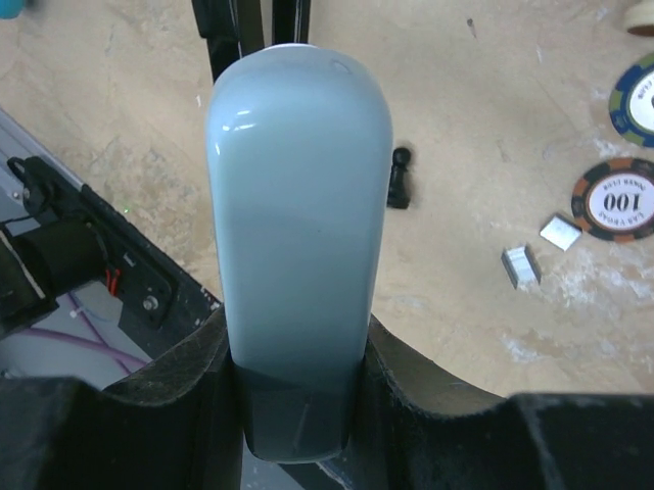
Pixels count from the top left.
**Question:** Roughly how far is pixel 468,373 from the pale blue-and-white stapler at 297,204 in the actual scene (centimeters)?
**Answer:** 25.6

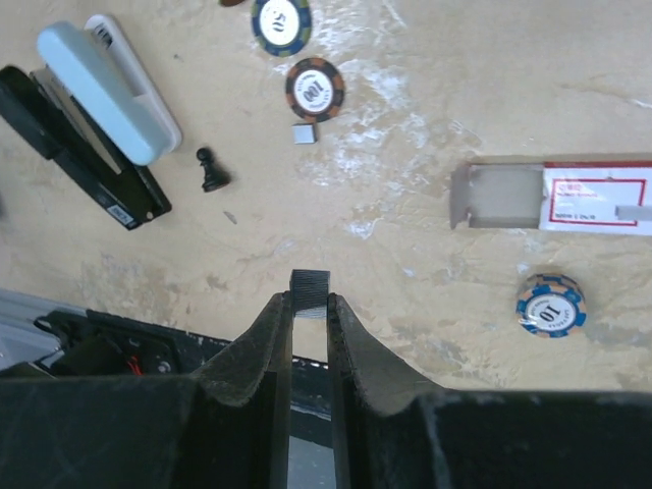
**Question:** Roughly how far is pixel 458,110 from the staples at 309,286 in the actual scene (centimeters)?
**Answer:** 16.7

